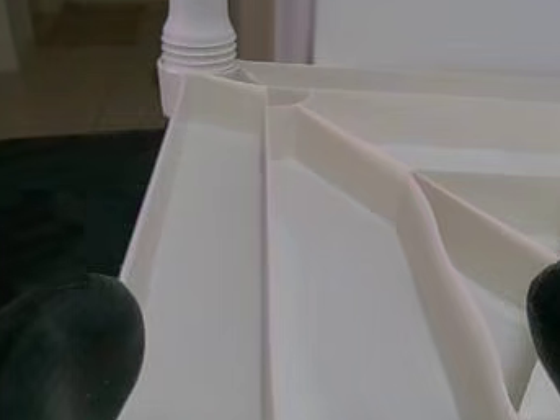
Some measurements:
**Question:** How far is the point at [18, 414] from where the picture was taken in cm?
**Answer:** 6.6

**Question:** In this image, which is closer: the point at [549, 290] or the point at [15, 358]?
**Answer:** point at [15, 358]

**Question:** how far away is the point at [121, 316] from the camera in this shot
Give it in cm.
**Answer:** 9.3

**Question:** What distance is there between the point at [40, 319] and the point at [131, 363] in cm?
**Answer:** 2.0

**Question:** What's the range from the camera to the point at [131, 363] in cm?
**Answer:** 9.6

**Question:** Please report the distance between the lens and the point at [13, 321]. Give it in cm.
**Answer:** 7.9

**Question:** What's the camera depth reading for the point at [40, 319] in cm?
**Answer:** 8.0

